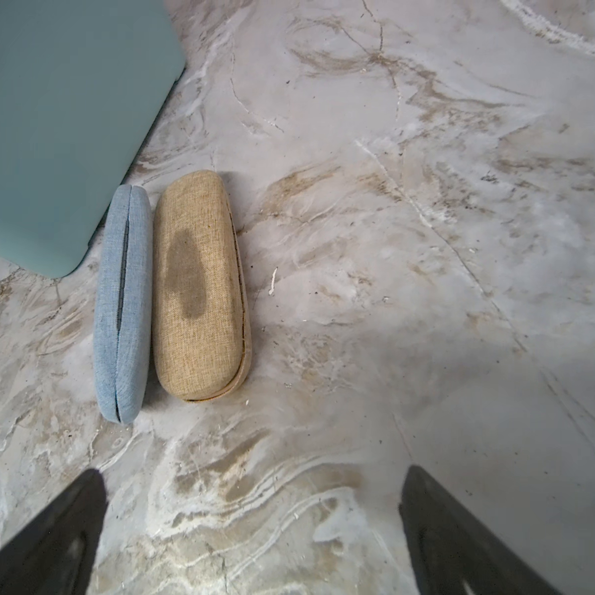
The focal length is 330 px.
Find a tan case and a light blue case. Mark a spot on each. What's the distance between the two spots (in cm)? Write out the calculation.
Tan case: at (199, 317), depth ≈ 20.4 cm
Light blue case: at (123, 298), depth ≈ 20.7 cm
Offset in the image plane ≈ 4.9 cm
Depth offset = 20.7 - 20.4 = 0.3 cm
Total distance = sqrt(offset in the image plane^2 + depth offset^2) = sqrt(4.9^2 + 0.3^2) = 4.9 cm
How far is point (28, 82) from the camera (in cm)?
23.0
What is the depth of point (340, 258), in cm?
21.9
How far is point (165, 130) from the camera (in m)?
0.337
